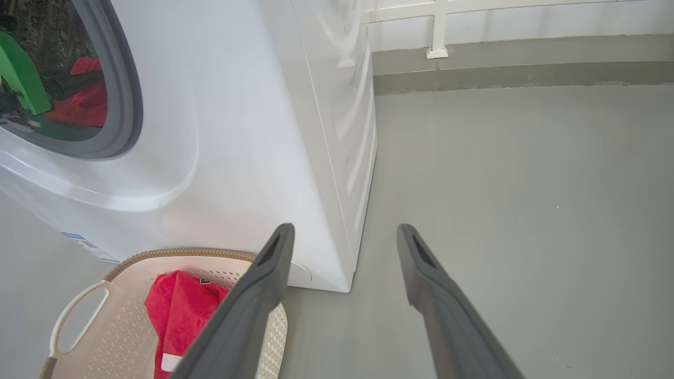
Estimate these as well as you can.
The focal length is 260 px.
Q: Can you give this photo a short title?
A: Laundry beside a white machine
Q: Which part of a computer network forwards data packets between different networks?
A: A router
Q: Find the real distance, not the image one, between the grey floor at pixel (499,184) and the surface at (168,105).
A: Around 58.8 centimeters.
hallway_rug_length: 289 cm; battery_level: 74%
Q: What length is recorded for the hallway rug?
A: 289 cm
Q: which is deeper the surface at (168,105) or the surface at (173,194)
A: The surface at (173,194) is more distant.
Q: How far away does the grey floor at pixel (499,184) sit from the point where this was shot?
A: Estimated at 53.4 centimeters.
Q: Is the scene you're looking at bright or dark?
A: It's brightly and fairly evenly lit, with no heavy shadows.
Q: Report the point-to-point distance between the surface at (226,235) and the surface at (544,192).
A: About 58.6 centimeters.
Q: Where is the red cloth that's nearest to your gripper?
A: It's in the beige laundry basket, next to the white machine.
